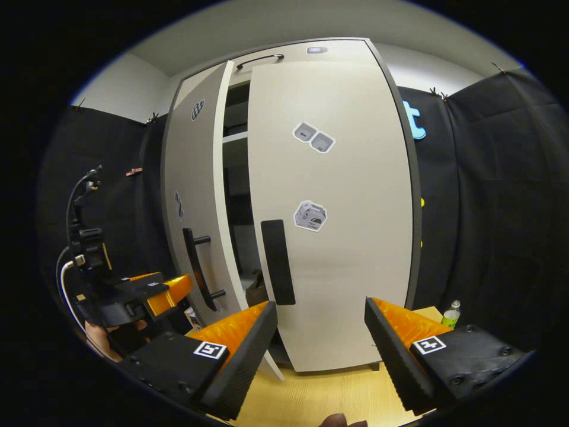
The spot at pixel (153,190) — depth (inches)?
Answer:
29.4 inches
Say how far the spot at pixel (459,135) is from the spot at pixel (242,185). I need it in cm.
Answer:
123.0 centimeters
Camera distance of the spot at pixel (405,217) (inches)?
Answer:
10.3 inches
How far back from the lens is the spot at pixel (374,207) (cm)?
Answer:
26.9 centimeters
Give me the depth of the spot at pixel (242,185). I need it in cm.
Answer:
69.1 centimeters
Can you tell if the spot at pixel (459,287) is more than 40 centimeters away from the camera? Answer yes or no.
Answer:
Yes
